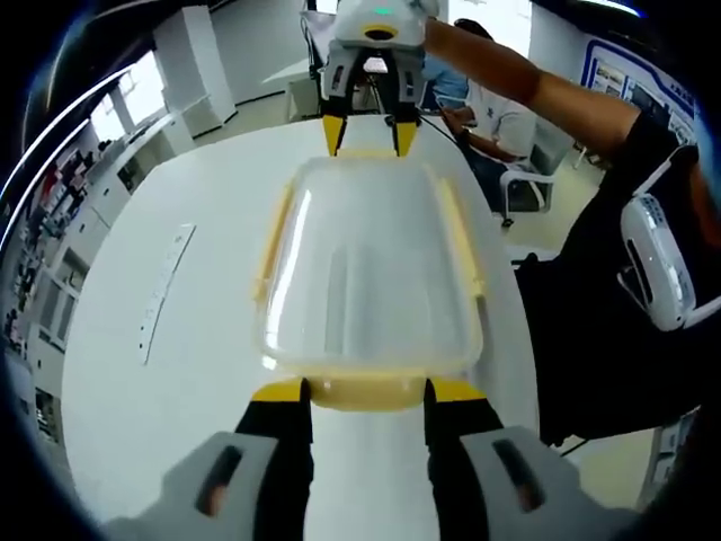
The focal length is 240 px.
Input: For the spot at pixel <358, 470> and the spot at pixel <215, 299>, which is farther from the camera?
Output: the spot at pixel <215, 299>
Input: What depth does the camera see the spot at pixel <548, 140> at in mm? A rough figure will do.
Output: 672 millimeters
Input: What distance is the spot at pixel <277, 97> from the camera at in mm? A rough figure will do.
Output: 3302 millimeters
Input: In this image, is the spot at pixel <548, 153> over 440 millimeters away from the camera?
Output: yes
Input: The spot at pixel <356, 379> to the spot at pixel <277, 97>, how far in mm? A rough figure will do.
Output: 4812 millimeters
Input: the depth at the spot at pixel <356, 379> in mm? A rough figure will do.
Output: 105 millimeters
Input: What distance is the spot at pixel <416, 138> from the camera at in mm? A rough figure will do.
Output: 511 millimeters
